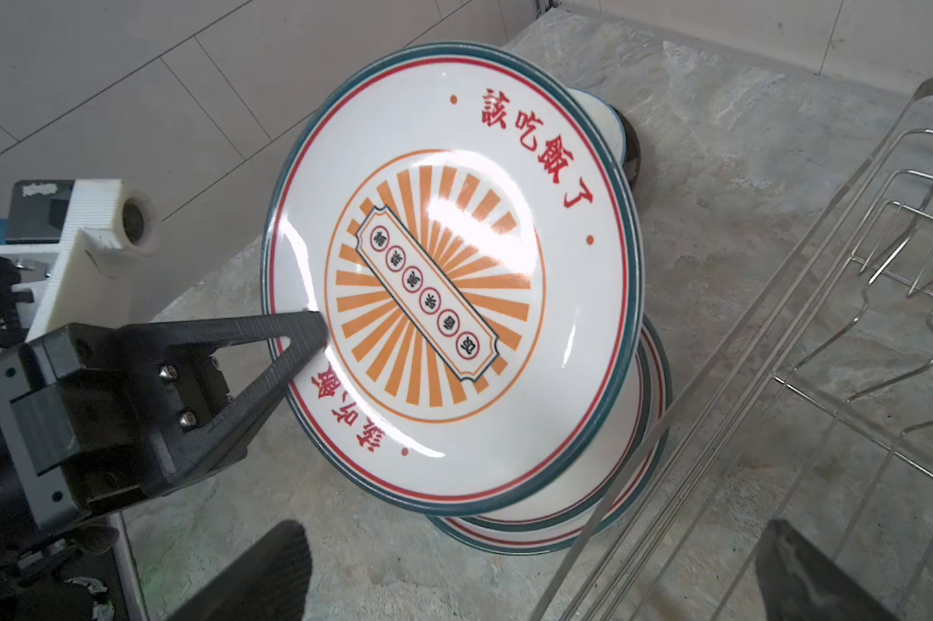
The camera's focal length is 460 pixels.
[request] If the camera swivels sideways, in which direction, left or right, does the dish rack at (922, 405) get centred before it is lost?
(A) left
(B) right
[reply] (B) right
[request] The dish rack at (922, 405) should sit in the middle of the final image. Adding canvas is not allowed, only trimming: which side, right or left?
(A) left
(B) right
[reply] (A) left
